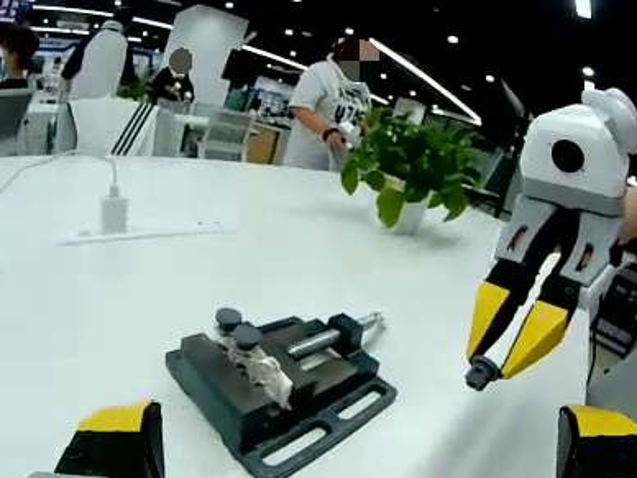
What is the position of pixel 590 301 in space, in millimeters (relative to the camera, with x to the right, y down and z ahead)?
(154, 33, 152)

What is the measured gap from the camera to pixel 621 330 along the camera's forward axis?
77.47 inches

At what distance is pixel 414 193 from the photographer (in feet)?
2.518

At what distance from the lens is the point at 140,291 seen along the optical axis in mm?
331

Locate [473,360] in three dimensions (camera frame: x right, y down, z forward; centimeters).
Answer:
(8.2, 6.4, 16.3)

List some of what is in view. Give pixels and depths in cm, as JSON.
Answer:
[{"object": "vise", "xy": [284, 383], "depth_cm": 20.3}]

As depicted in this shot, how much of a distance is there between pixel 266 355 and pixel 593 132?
25.0 centimetres

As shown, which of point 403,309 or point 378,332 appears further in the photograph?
point 403,309

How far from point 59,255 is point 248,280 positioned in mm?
251

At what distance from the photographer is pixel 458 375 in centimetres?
32.3

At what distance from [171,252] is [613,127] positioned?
48.1 centimetres

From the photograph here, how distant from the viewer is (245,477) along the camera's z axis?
0.565 ft

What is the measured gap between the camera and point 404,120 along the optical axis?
787 mm

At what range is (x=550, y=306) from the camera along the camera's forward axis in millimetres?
155

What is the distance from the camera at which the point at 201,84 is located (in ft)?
15.567

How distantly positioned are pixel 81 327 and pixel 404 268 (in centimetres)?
51.0

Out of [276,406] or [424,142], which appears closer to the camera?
[276,406]

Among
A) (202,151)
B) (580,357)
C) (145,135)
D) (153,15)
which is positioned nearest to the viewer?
(580,357)
